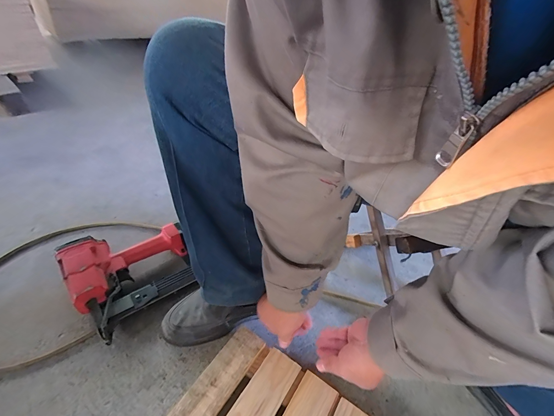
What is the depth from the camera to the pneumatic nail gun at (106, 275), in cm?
58.6
